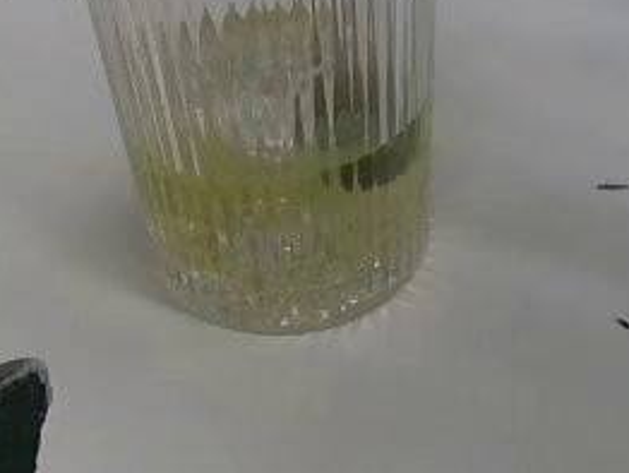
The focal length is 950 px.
Does the gap between the lens and the spot at (166, 421) exceed 10 cm?
yes
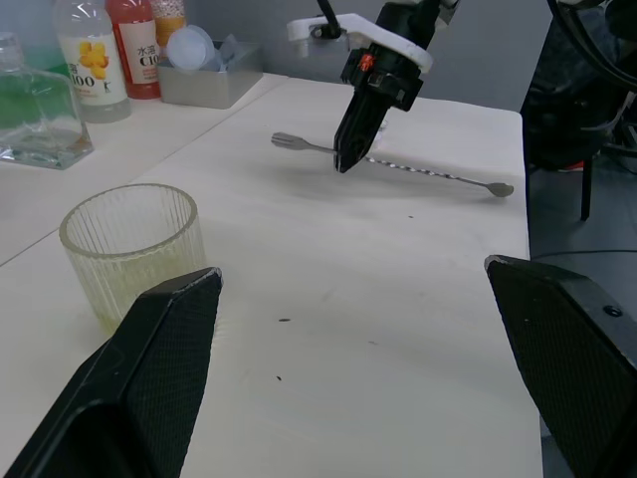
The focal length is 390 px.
Does the gap between the lens and the spot at (545, 272) exceed 5.1 cm?
yes
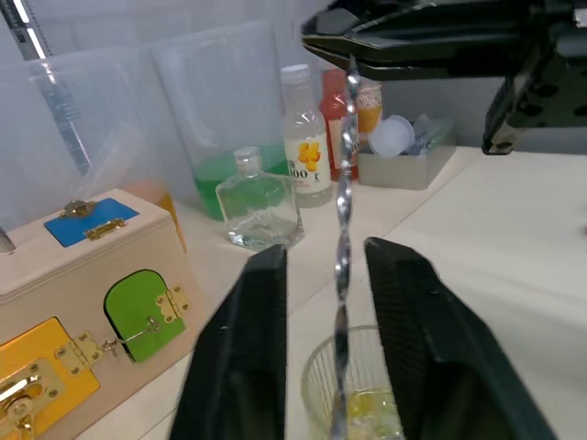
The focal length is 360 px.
Does the gap between the lens and the spot at (154, 224) exceed 70 cm?
no
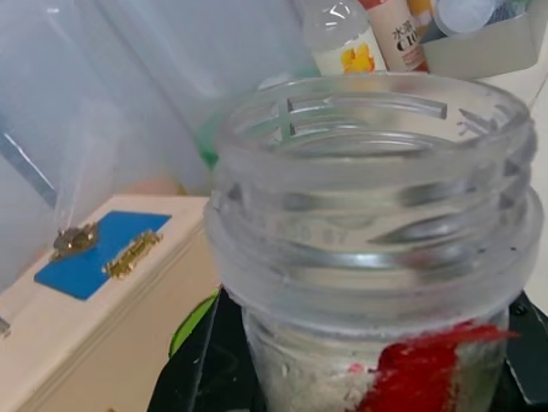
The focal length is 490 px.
Does the gap between the lens and the spot at (102, 165) exceed 25 cm?
yes
